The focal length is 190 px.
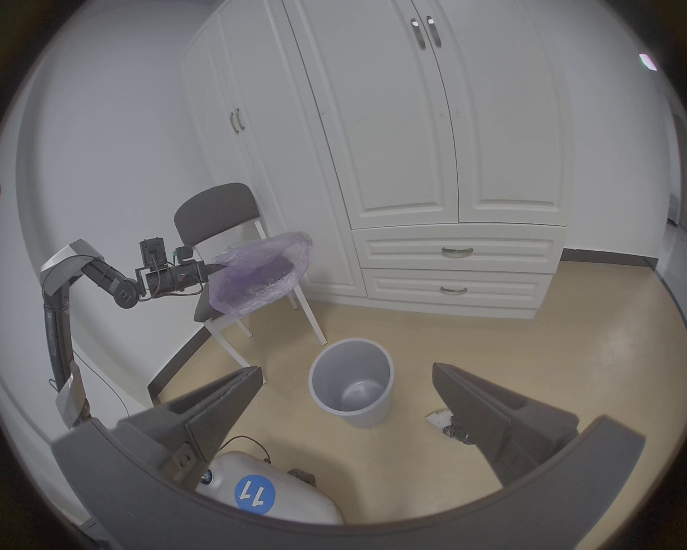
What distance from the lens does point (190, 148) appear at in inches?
30.70

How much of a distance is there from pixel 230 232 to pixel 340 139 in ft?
3.120

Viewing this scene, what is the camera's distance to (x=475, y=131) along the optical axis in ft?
1.195

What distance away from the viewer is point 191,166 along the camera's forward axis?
821 mm

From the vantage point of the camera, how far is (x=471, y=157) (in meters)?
0.414

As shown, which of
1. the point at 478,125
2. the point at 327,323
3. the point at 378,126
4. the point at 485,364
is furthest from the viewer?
the point at 327,323

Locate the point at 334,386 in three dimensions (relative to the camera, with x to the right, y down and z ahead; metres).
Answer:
(-0.030, 0.373, 0.566)

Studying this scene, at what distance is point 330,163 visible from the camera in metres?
0.601

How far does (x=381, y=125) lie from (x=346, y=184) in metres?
0.234

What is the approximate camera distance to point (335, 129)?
518 millimetres

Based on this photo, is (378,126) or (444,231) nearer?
(378,126)

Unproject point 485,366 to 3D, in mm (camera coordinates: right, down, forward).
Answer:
(521, 334, 535)

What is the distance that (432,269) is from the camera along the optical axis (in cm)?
68.0

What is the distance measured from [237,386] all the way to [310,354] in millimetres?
824

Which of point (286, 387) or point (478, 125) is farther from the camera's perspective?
point (286, 387)

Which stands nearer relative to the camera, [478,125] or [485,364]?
[478,125]

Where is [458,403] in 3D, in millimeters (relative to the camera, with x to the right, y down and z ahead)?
(51, 56, 63)

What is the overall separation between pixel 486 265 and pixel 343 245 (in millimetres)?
574

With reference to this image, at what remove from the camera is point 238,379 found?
6.8 cm

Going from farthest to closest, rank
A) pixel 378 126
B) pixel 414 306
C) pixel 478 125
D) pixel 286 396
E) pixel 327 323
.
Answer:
pixel 327 323 → pixel 414 306 → pixel 286 396 → pixel 378 126 → pixel 478 125

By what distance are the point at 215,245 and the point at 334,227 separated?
37.38 inches

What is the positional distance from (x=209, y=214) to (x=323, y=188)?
1.735 feet

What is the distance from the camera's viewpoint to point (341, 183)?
63.5 centimetres
